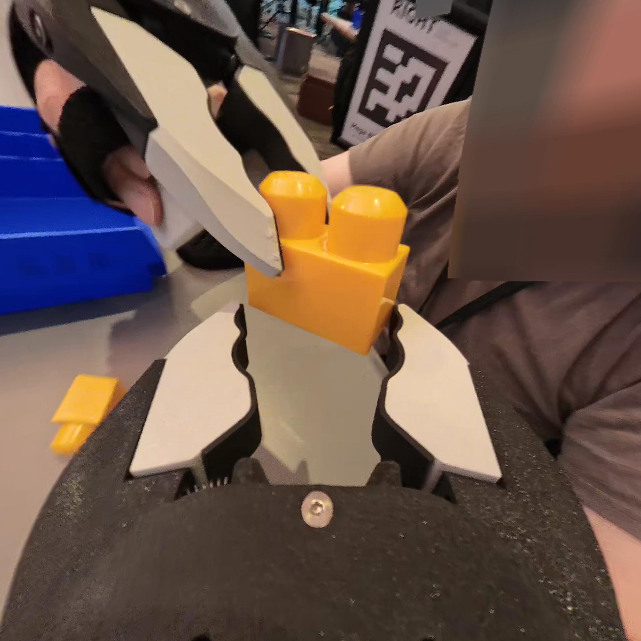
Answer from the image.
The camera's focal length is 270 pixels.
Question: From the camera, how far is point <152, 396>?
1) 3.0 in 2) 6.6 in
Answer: 1) 3.0 in

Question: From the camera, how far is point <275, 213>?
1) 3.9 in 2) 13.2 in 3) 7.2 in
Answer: 1) 3.9 in

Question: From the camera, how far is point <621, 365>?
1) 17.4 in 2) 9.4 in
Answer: 2) 9.4 in

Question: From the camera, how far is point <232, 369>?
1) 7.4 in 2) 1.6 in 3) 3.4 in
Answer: 3) 3.4 in

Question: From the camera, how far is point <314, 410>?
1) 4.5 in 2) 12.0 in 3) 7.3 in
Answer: 2) 12.0 in

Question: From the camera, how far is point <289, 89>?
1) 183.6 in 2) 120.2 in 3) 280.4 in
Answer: 2) 120.2 in

